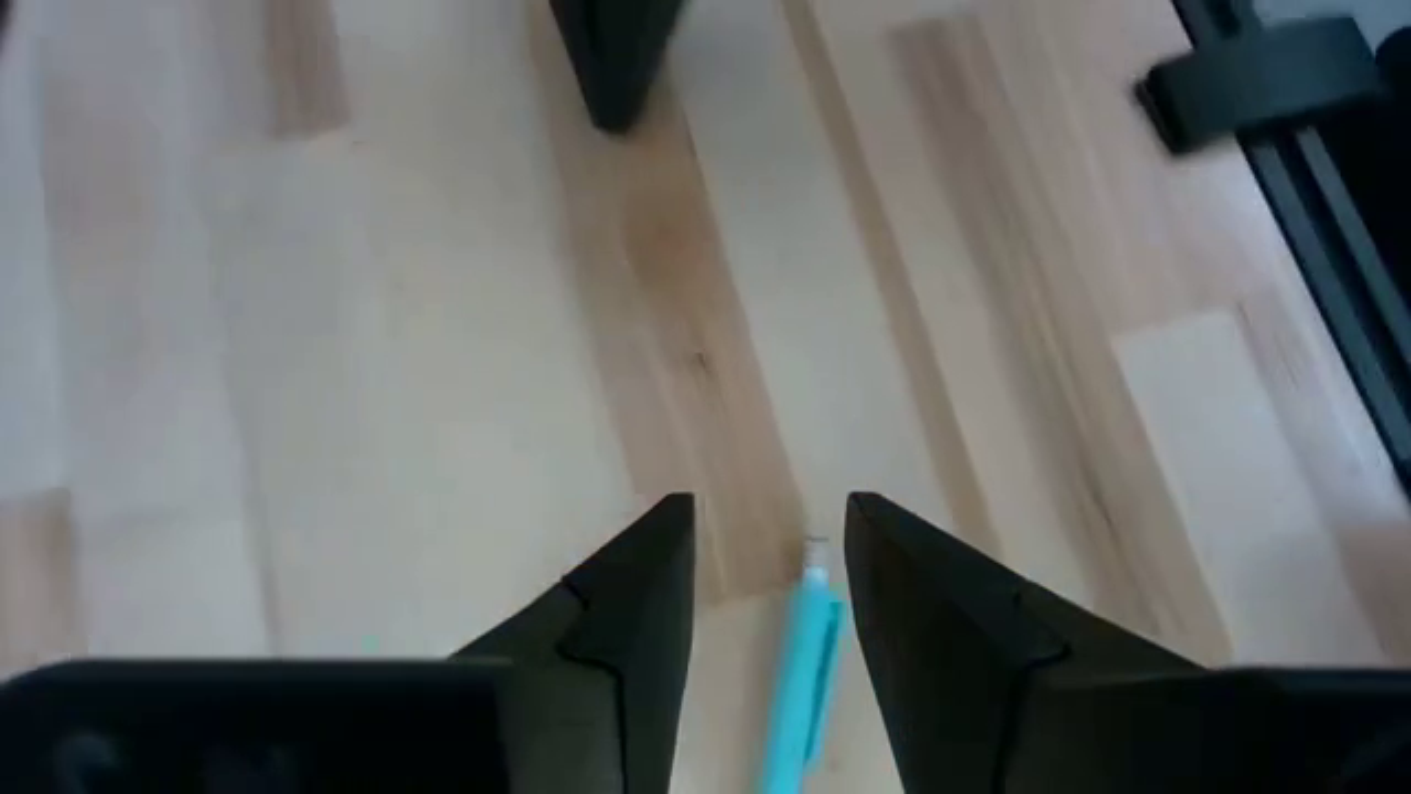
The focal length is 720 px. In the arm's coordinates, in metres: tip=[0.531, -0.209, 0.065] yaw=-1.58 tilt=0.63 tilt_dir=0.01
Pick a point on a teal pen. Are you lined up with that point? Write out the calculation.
Teal pen: at (816, 609)
Going straight down, the gripper lands at: (757, 557)
Offset right in the image ≈ 0.013 m
Offset up in the image ≈ -0.012 m
Image right, in the arm's axes = (cos(yaw), sin(yaw)) = (cos(-1.58), sin(-1.58)) = (-0.009, -1.000)
Image up, in the arm's axes = (-sin(yaw), cos(yaw)) = (1.000, -0.009)
Move = offset right · image right + offset up · image up = 0.013 · (-0.009, -1.000) + (-0.012) · (1.000, -0.009) = (-0.012, -0.013) m
Goal = tip + move = (0.531, -0.209) + (-0.012, -0.013) = (0.519, -0.222) m
Length of the move = √((-0.012)² + (-0.013)²) = 0.018 m
Lined up (within 0.02 m)? 0.018 < 0.02, so yes
